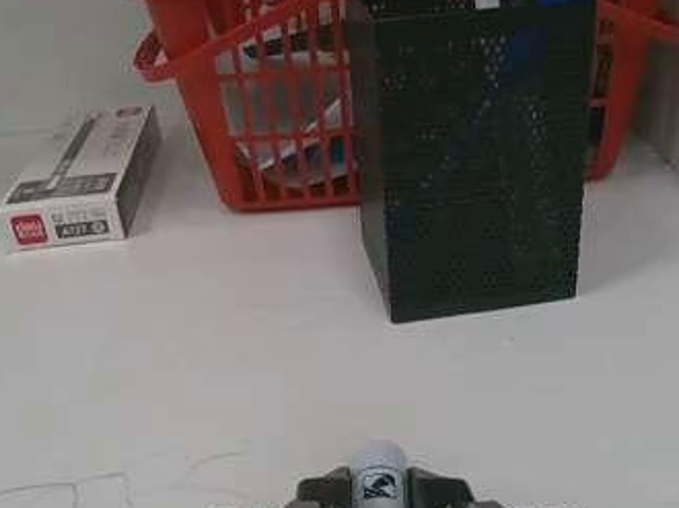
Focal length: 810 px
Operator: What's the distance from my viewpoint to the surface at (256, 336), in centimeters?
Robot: 30.6 cm
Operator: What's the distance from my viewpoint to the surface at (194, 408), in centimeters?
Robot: 27.0 cm
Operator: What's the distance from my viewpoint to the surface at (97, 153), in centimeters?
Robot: 43.4 cm
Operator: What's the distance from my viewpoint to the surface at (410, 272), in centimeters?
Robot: 29.5 cm
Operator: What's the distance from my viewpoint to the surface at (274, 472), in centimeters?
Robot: 23.8 cm
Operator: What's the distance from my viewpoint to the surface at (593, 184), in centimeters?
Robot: 39.5 cm
